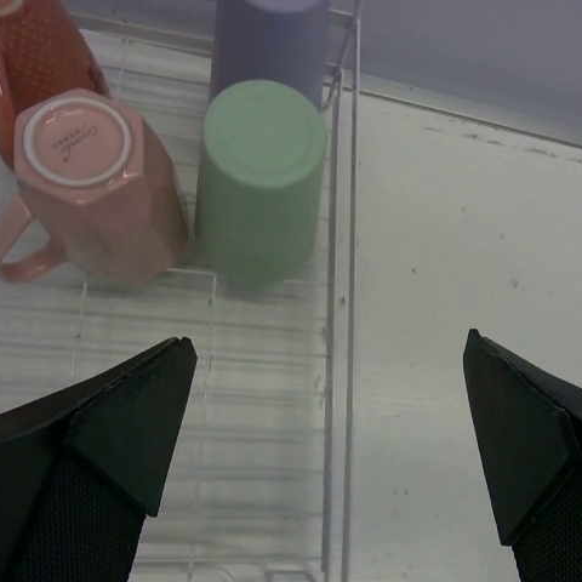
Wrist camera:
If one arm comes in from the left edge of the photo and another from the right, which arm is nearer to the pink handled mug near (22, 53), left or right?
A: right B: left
B
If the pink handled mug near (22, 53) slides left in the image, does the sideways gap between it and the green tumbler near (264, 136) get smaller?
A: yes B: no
B
